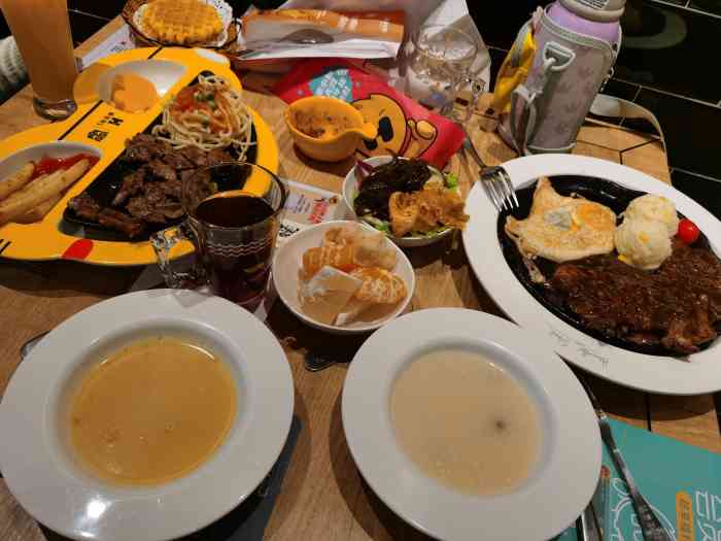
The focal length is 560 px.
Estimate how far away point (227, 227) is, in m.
0.430
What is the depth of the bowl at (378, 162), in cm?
57.8
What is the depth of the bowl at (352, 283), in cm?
50.2
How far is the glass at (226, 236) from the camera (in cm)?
46.9
